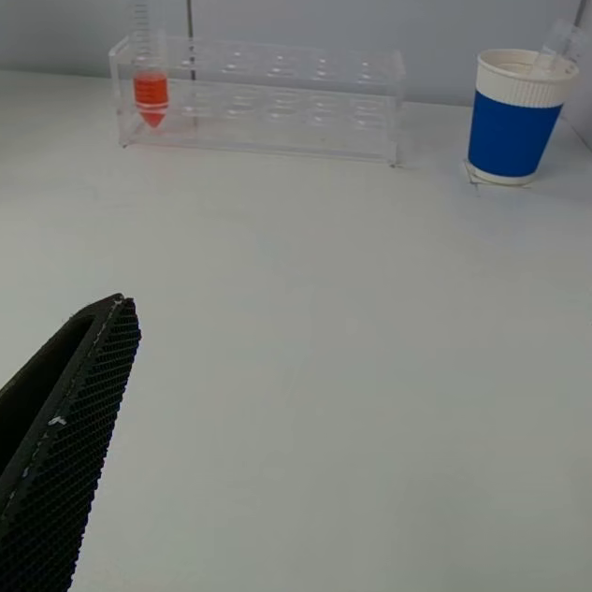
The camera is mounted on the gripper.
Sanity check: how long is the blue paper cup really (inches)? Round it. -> The longest side of the blue paper cup is approximately 4 inches.
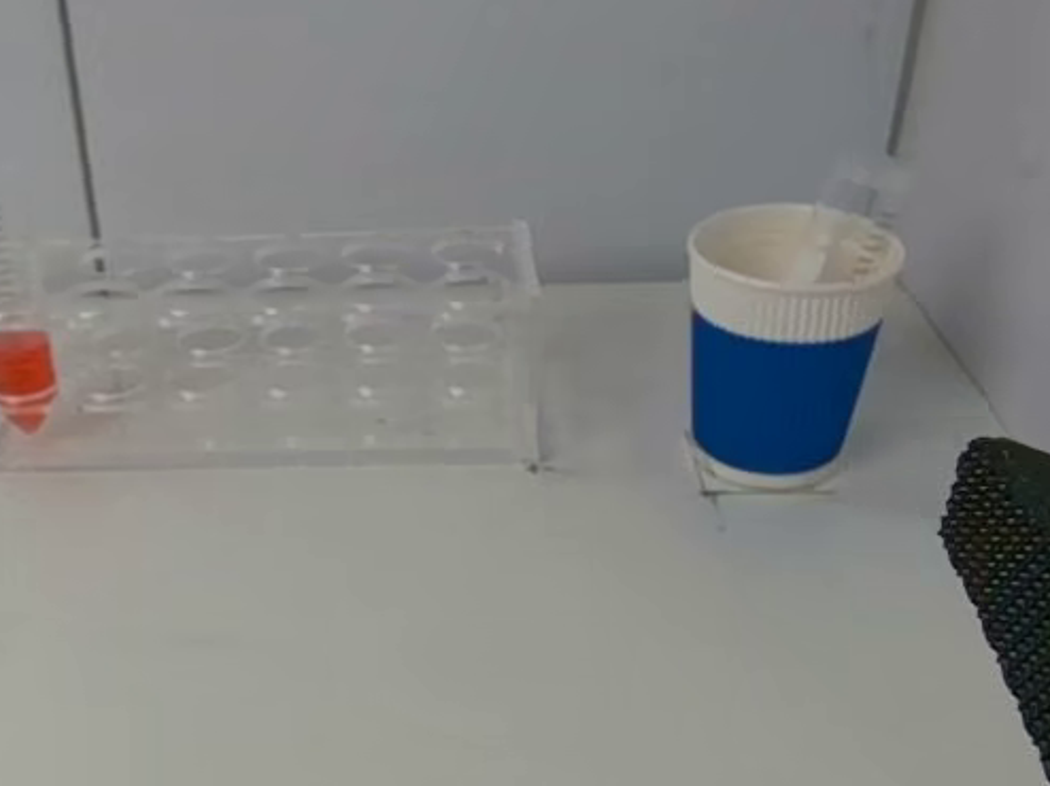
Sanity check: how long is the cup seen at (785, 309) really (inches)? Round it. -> The longest side of the cup seen at (785, 309) is approximately 4 inches.
